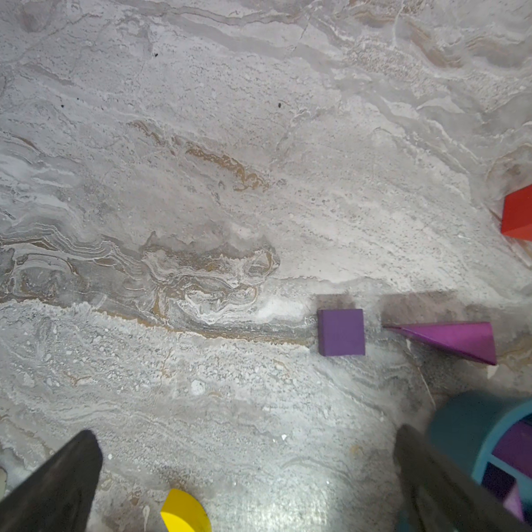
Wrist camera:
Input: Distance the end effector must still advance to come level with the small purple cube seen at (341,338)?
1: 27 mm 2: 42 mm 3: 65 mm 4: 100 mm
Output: 4: 100 mm
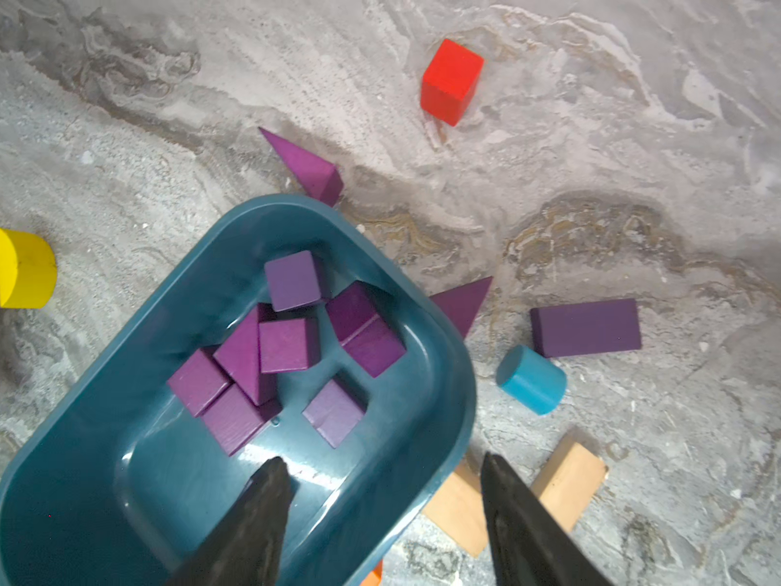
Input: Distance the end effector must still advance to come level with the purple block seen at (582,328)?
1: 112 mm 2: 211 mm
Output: 1: 112 mm
